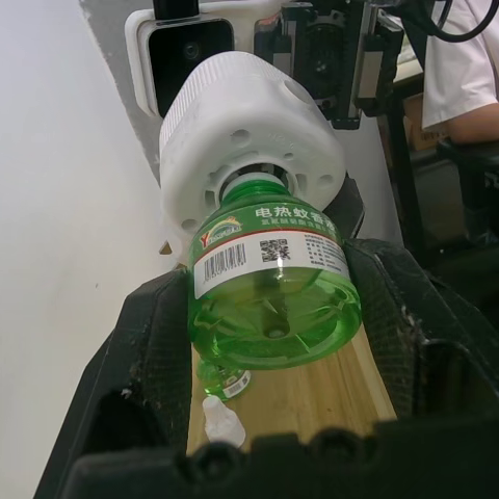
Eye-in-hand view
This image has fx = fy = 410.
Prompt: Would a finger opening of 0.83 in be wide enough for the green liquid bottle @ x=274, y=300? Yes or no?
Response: No.

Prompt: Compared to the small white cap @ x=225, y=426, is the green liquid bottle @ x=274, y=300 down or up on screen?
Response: up

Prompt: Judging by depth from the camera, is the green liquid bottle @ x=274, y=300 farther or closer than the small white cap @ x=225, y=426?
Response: closer

